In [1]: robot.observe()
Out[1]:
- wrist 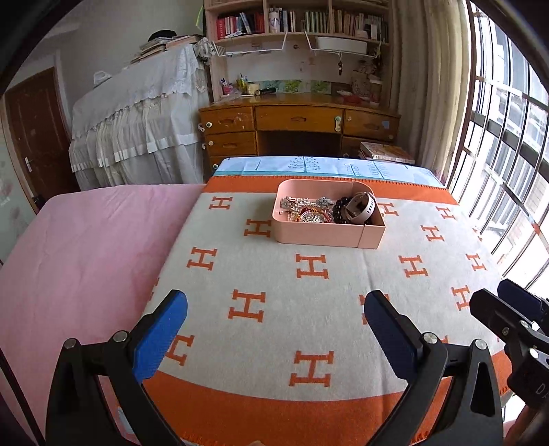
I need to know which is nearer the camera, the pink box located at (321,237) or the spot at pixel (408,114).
Of the pink box located at (321,237) and the spot at pixel (408,114), the one in front from the camera's view is the pink box located at (321,237).
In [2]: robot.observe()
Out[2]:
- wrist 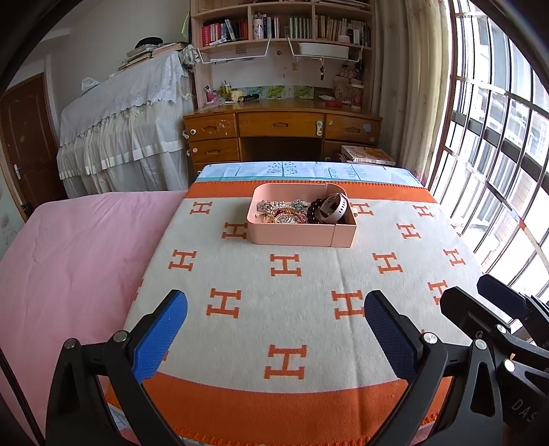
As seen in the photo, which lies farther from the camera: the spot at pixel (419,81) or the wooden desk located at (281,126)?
Out of the spot at pixel (419,81) and the wooden desk located at (281,126), the one further from the camera is the wooden desk located at (281,126).
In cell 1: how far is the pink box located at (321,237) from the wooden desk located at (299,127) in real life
From the wooden desk located at (299,127) to the pink box located at (321,237) it is 97.1 cm.
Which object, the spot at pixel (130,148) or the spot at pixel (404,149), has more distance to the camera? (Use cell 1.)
From the camera's viewpoint, the farther of the spot at pixel (130,148) and the spot at pixel (404,149) is the spot at pixel (130,148).
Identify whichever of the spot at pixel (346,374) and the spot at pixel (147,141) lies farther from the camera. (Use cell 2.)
Out of the spot at pixel (346,374) and the spot at pixel (147,141), the one further from the camera is the spot at pixel (147,141).
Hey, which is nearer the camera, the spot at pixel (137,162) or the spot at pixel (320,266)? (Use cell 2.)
From the camera's viewpoint, the closer of the spot at pixel (137,162) and the spot at pixel (320,266) is the spot at pixel (320,266).
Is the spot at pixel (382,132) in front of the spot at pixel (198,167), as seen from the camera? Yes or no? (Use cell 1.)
Yes
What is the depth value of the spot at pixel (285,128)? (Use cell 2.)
The depth at the spot at pixel (285,128) is 110.0 cm.
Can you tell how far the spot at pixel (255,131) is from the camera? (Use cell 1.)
In camera coordinates, the spot at pixel (255,131) has a depth of 113.9 cm.
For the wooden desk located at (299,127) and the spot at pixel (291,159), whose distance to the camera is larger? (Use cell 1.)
Given the wooden desk located at (299,127) and the spot at pixel (291,159), the farther one from the lens is the wooden desk located at (299,127).
